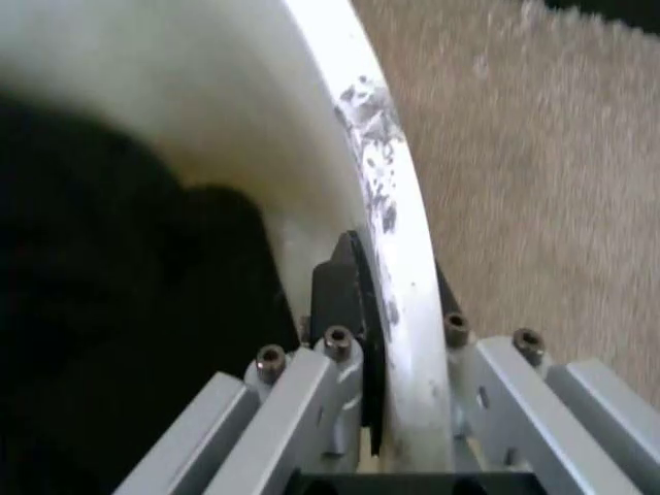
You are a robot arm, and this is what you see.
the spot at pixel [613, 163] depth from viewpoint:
12.5 in
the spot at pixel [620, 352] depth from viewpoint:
12.0 in
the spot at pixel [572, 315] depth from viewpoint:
12.2 in
